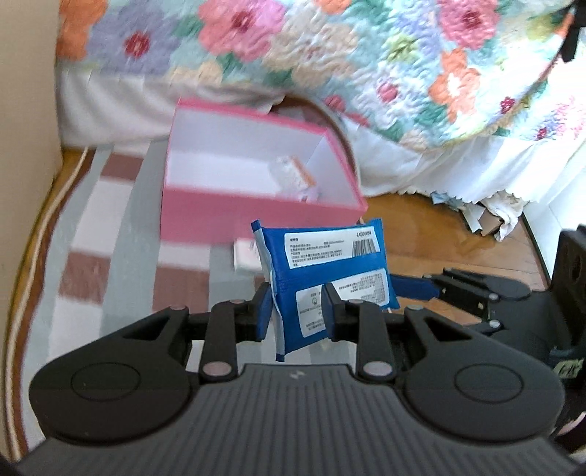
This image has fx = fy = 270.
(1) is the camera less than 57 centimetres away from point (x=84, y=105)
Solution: Yes.
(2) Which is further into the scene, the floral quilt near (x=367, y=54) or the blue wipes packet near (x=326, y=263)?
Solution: The floral quilt.
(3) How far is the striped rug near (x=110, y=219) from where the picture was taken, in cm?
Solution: 31.8 centimetres.
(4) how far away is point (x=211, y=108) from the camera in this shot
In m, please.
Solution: 0.403 metres.
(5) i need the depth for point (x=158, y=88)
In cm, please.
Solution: 38.9 centimetres.
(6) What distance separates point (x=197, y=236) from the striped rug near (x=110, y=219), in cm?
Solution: 13.5 centimetres.
